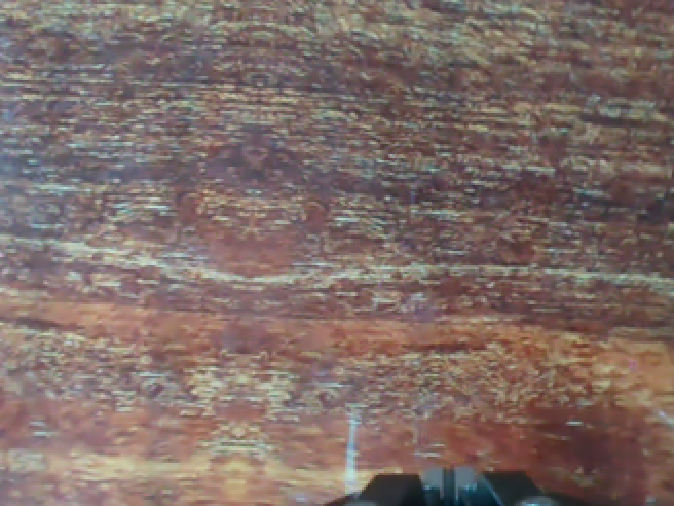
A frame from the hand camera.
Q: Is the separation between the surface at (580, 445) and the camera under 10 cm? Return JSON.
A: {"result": false}
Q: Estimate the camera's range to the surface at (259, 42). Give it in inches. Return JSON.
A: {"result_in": 11.5}
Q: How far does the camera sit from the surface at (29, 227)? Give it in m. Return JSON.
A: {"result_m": 0.303}
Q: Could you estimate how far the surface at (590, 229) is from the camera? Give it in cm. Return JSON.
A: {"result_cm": 28.2}
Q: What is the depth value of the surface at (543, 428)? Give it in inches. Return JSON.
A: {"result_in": 11.3}
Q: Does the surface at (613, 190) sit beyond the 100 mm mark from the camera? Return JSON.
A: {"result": true}
